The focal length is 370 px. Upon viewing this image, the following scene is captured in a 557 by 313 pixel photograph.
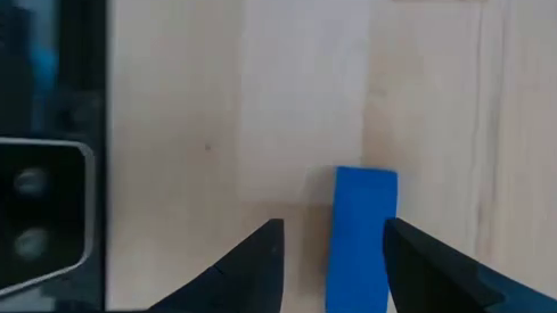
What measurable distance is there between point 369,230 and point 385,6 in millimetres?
77

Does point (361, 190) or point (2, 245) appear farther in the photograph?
point (361, 190)

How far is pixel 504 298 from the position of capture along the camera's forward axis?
59mm

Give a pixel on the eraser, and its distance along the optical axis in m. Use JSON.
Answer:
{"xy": [361, 241], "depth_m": 0.124}

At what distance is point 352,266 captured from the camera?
0.124 meters

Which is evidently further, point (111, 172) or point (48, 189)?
point (111, 172)

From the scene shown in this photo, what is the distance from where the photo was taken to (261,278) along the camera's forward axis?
0.234 feet

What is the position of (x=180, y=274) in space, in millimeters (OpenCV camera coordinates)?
(-37, 45, 140)

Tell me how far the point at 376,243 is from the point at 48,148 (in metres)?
0.107

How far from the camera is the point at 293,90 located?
132 millimetres

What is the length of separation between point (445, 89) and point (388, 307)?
7.8cm

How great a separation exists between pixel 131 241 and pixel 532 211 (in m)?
0.144

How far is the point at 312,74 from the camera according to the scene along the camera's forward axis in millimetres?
130

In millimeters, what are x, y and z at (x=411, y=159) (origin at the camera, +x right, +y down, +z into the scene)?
(46, 1, 124)

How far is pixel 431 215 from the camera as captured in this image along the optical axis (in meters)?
0.123

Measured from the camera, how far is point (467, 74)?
12.0cm

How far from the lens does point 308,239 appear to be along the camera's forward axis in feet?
0.429
